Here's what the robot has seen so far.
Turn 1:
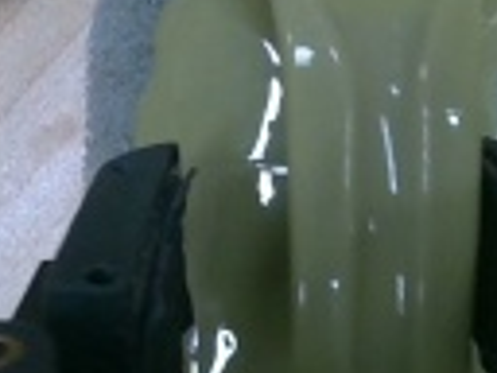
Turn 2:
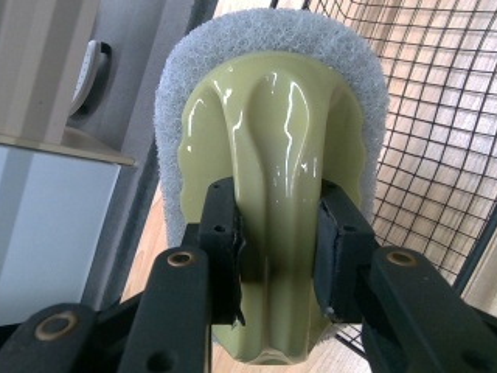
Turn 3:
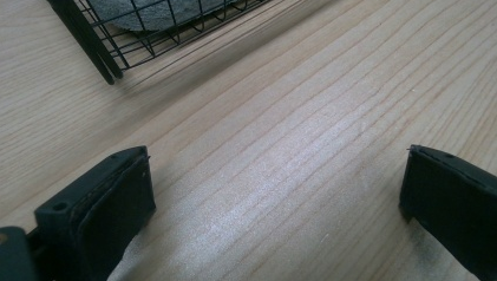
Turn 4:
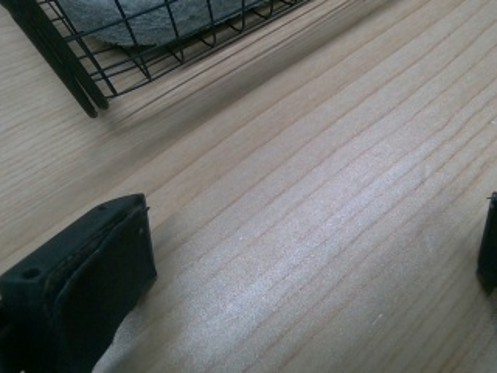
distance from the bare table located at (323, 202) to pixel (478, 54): 9 cm.
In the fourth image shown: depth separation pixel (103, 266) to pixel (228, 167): 4 cm.
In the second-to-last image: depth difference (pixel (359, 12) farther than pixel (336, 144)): 4 cm.
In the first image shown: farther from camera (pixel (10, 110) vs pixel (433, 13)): Pixel (10, 110).
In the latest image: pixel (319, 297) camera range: 9 cm.
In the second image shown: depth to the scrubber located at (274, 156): 9 cm.
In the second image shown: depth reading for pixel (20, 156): 107 cm.
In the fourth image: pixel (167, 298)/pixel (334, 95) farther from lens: Pixel (334, 95).
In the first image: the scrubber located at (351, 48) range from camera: 9 cm.
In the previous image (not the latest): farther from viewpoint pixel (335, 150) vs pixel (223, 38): Pixel (223, 38).
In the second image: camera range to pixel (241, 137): 9 cm.
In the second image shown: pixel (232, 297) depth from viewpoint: 8 cm.
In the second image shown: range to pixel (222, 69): 9 cm.
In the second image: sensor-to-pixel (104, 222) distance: 135 cm.
